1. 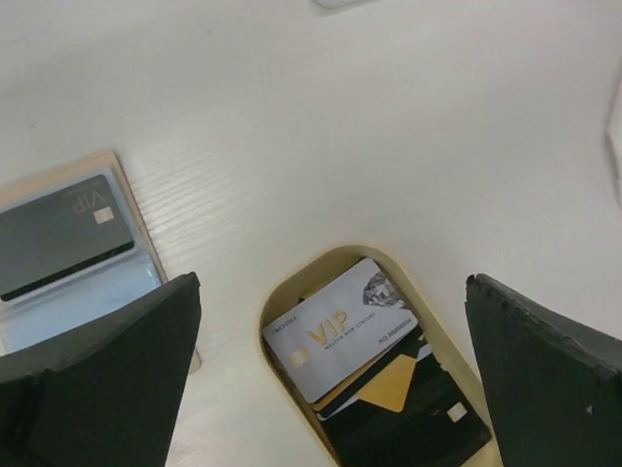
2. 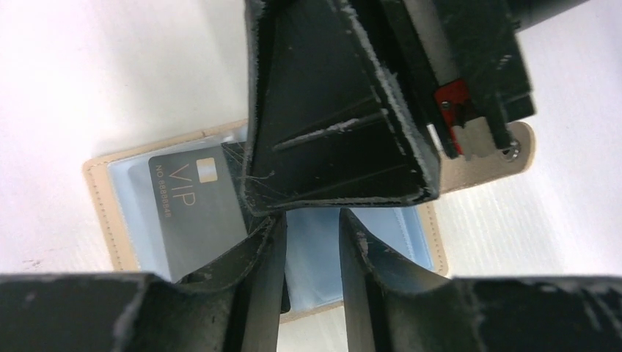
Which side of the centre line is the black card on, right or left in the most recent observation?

Left.

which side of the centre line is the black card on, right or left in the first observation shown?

Left.

